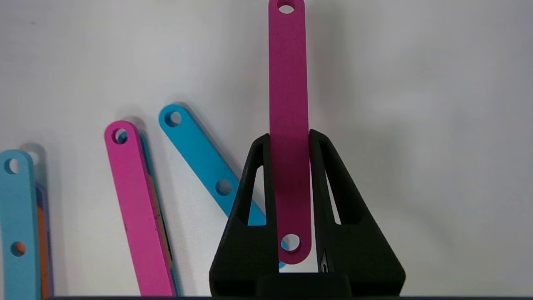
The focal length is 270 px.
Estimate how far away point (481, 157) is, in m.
0.159
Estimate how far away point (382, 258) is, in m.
0.074
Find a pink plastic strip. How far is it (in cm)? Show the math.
Position in the image: (289, 118)
Edge pixels: (270, 132), (308, 131)
Span in the image = √((308 − 270)² + (132 − 131)²) = 38 px
Physical span ≈ 1.8 cm
Depth = focal length × physical span ÷ span in the image = 270 × 1.8 ÷ 38 = 12.8 cm
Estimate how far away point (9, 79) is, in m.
0.170
